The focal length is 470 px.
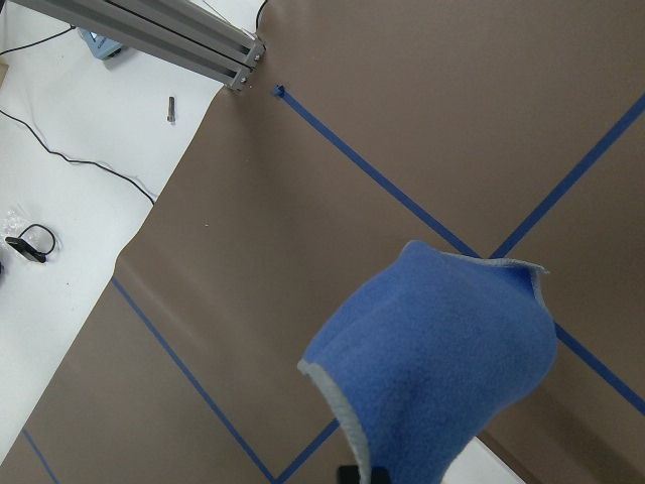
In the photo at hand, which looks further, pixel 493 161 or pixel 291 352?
pixel 291 352

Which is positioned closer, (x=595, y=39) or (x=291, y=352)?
(x=595, y=39)

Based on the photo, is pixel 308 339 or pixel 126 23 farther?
pixel 308 339

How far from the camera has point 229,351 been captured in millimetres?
643

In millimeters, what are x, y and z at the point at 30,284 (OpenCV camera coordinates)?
(-639, 97, 1014)

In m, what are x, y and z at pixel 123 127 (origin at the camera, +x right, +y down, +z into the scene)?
(-0.369, -0.208, 0.859)

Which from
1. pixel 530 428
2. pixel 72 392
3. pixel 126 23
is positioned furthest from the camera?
pixel 72 392

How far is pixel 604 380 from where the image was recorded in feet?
1.448

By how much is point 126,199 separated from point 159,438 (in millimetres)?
425

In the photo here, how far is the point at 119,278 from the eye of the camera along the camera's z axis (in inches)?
28.90

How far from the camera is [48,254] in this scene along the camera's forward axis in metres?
0.980

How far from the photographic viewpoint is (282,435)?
2.006 ft

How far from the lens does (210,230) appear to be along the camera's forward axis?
647 millimetres

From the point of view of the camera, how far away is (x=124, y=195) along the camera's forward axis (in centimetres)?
86.7

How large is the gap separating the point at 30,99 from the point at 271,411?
33.18 inches

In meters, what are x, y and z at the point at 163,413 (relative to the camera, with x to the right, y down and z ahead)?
(-0.243, 0.263, 0.708)

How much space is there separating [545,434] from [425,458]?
355mm

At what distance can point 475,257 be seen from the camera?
488 mm

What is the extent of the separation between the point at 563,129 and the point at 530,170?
4.7cm

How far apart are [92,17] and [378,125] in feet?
0.974

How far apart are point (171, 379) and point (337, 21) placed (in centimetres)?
54.4

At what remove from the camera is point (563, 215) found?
0.449 metres

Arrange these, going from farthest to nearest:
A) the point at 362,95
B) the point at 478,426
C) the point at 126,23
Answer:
the point at 362,95 > the point at 126,23 > the point at 478,426
